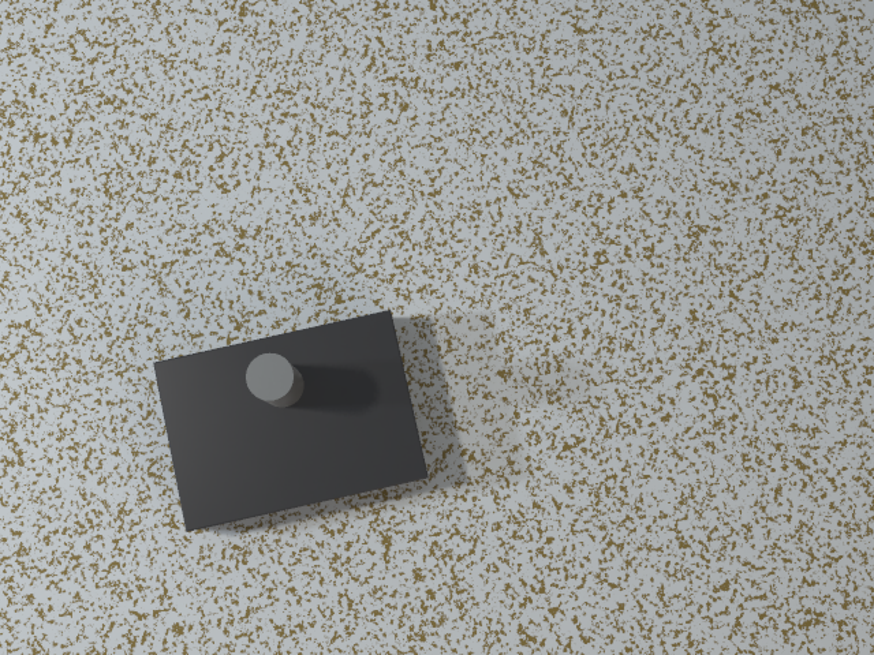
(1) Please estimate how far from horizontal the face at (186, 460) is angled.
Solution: 0°
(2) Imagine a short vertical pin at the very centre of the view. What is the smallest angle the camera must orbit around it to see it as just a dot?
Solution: 8°
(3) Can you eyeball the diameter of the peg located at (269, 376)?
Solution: 0.5 inches
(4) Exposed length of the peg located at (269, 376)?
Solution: 1.1 inches
